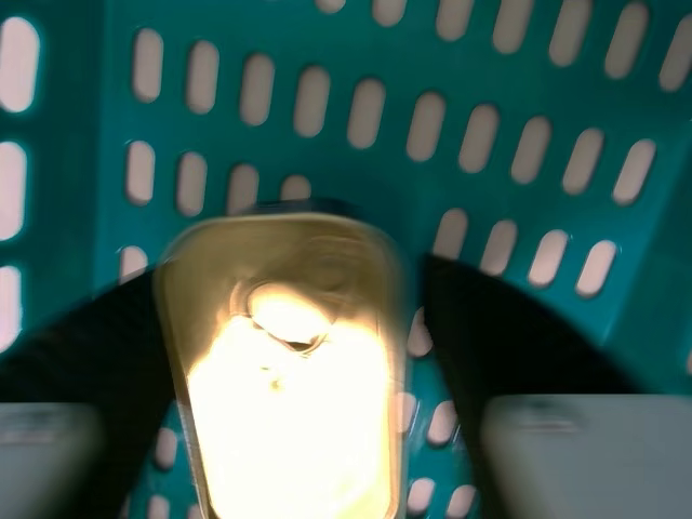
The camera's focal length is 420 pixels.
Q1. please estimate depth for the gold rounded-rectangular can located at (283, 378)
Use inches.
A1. Looks like 4.5 in.

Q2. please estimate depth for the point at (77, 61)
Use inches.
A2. Looks like 4.7 in.

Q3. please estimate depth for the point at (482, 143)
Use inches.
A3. Looks like 5.1 in.

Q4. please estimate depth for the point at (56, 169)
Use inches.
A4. Looks like 4.8 in.

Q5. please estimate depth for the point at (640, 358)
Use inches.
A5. Looks like 5.3 in.

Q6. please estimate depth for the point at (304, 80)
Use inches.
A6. Looks like 4.9 in.

